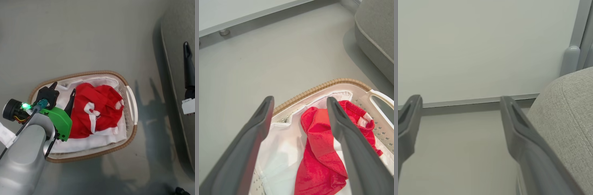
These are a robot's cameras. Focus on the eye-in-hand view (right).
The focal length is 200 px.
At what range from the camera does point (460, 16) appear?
1.512 feet

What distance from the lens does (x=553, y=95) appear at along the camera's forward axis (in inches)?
11.86

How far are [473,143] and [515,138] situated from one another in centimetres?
53.7

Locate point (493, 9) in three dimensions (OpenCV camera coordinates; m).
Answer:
(-0.004, -0.211, 0.466)

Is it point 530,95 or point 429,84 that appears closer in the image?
point 429,84

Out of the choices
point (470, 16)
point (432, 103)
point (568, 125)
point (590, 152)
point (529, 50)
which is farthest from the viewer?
point (432, 103)

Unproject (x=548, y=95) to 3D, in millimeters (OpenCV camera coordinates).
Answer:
(76, -4, 310)

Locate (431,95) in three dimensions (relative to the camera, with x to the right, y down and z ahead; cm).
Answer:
(-20.5, -0.4, 60.6)

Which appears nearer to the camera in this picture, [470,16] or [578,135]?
[578,135]

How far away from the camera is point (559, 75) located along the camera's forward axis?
0.629 meters

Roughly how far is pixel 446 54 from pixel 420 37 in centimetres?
8.3

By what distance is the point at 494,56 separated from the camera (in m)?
0.549

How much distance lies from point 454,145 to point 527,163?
1.804ft

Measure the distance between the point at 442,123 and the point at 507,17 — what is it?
399 mm

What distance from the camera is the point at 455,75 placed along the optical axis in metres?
0.569

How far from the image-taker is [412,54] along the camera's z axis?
501 millimetres

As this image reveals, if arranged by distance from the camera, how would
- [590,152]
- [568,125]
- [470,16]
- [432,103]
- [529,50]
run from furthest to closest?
1. [432,103]
2. [529,50]
3. [470,16]
4. [568,125]
5. [590,152]

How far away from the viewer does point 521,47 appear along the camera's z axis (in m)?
0.547

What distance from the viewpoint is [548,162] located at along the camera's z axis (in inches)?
2.94

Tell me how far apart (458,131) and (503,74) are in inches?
9.22

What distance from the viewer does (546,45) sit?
1.820ft

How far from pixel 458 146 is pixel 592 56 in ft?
1.493
